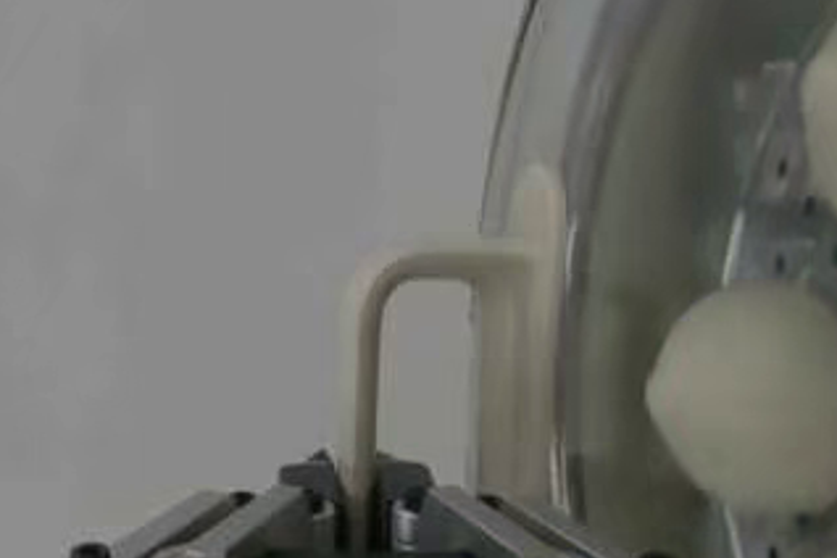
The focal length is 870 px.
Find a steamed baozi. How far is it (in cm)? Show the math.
Pixel: (756, 398)
Endpoints: (700, 299), (829, 504)
Apparent size = √((829 − 700)² + (504 − 299)²) = 242 px
Real size ≈ 7.3 cm
Depth = focal length × real size / apparent size = 870 × 7.3 / 242 = 26.2 cm
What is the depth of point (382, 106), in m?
0.52
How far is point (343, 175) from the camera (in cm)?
51.8
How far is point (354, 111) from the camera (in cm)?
51.6
